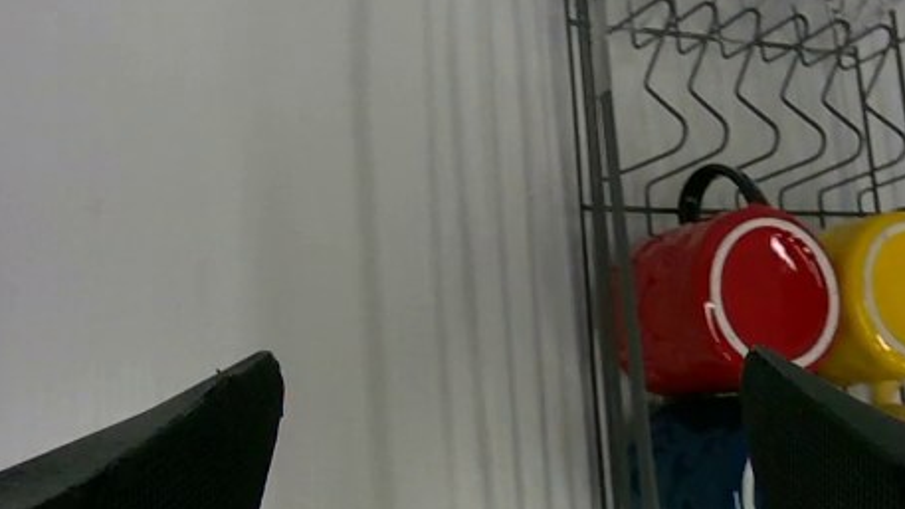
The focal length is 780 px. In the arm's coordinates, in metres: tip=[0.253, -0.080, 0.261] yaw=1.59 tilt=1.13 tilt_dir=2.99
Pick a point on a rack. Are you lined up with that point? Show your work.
Rack: pixel (599, 288)
Going straight down, the gripper lands at: (343, 415)
Gap right in the picture ≈ 0.136 m
Gap up in the picture ≈ 0.069 m
Picture right, in the arm's axes = (cos(yaw), sin(yaw)) = (cos(1.59), sin(1.59)) = (-0.019, 1.000)
Picture up, in the arm's axes = (-sin(yaw), cos(yaw)) = (-1.000, -0.019)
Move = gap right × picture right + gap up × picture up = 0.136 × (-0.019, 1.000) + 0.069 × (-1.000, -0.019) = (-0.072, 0.135) m
New position = tip + move = (0.253, -0.080) + (-0.072, 0.135) = (0.181, 0.055) m
Distance to move = √((-0.072)² + 0.135²) = 0.153 m
Lined up (within 0.02 m)? 0.153 ≥ 0.02, so no
